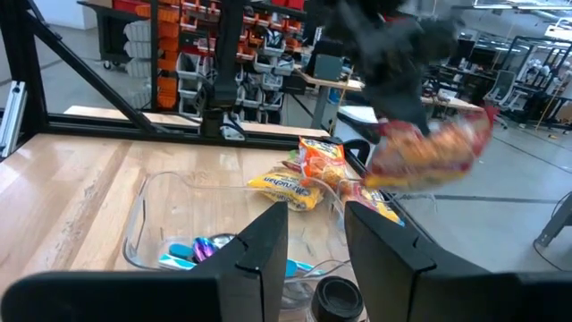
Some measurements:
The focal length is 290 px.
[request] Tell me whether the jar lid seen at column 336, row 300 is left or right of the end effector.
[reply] Right.
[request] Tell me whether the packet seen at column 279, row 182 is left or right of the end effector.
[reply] Left.
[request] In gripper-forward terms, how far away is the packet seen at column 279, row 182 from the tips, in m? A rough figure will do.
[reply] 0.40 metres.
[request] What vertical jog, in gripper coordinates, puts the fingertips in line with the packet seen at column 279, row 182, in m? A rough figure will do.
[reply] Down 0.17 metres.
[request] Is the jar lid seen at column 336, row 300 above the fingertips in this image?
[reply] No.
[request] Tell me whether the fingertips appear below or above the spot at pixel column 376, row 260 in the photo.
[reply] Above.
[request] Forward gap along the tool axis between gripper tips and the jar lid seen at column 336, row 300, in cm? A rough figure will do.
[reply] 10 centimetres.
